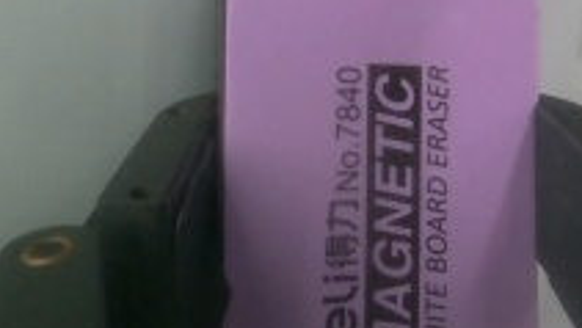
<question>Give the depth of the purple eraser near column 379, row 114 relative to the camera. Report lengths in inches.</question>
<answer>3.1 inches.</answer>
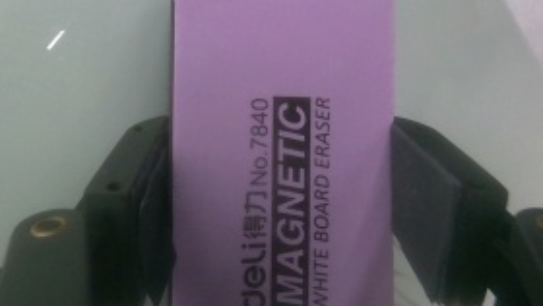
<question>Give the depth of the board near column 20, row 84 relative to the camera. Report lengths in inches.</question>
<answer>3.8 inches.</answer>
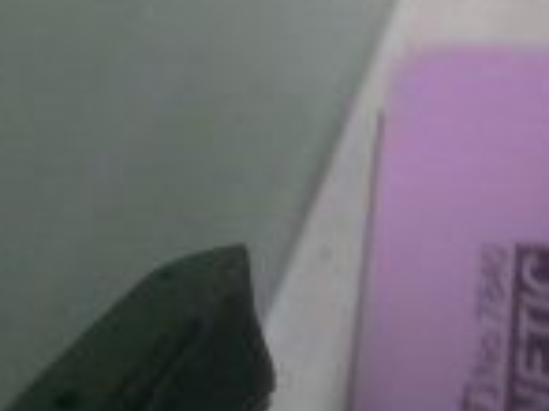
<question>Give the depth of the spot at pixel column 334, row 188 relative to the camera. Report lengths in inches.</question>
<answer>5.9 inches.</answer>
